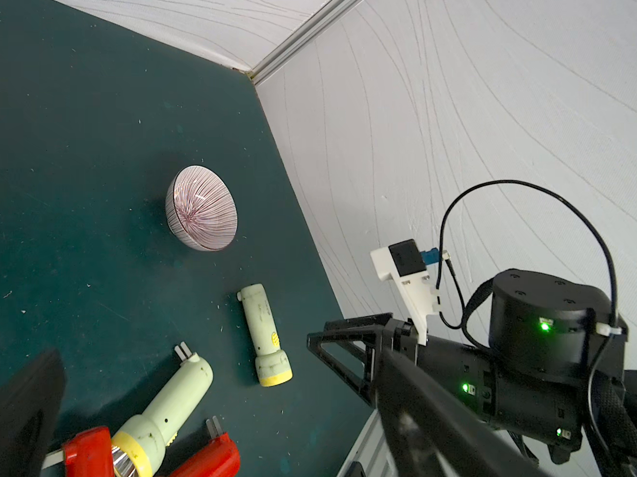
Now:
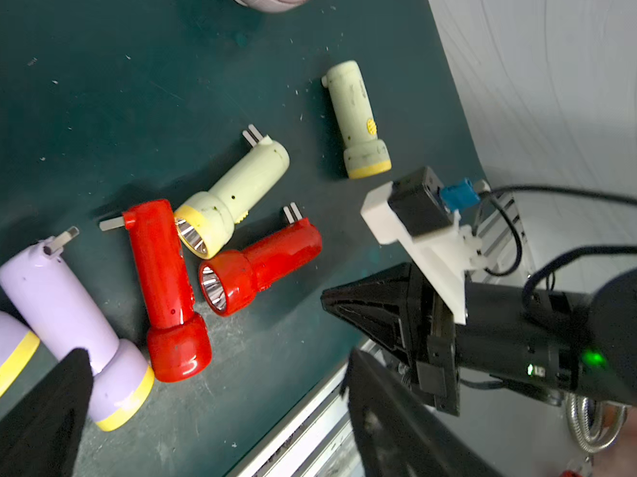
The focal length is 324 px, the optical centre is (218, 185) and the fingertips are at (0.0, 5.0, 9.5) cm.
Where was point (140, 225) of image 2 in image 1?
[80, 460]
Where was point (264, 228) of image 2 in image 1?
[189, 444]
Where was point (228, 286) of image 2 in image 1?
out of view
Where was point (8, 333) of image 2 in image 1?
out of view
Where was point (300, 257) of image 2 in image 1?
out of view
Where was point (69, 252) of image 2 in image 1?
out of view
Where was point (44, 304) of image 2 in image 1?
out of view
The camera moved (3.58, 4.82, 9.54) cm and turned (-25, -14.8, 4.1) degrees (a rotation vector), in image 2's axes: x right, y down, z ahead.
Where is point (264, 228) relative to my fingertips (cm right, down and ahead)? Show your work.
Same point in image 1: (189, 444)
Lens distortion: small, but non-square pixels can throw off triangulation
Depth: about 32.0 cm
Right of the camera: about 4.5 cm
Down from the camera: about 3.9 cm
From the fingertips = (right, down, depth) - fingertips = (4.5, 3.9, 32.0) - (0.0, 5.0, 9.5) = (4.5, -1.1, 22.5) cm
If I closed now, would that point be between the fingertips? no
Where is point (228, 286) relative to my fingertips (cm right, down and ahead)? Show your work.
Same point in image 1: out of view, so can't triangulate
Depth: about 24.6 cm
Right of the camera: about 0.8 cm
Down from the camera: about 7.2 cm
From the fingertips = (right, down, depth) - fingertips = (0.8, 7.2, 24.6) - (0.0, 5.0, 9.5) = (0.8, 2.2, 15.1) cm
If I closed now, would that point be between the fingertips? no
